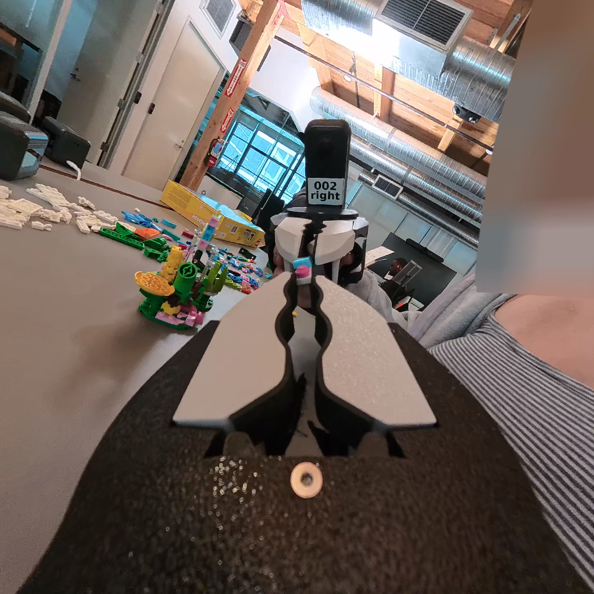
Is the counter at pixel [57, 323] at a shallower depth than the spot at pixel [486, 93]? Write 1 for yes and 0 for no.
1

How far away does the spot at pixel [427, 141] sit from the point where this was shot (cm)?
487 cm

Does the spot at pixel [92, 154] appear closer to the camera than the spot at pixel [471, 25] in this picture? Write 1 for yes and 0 for no.
0

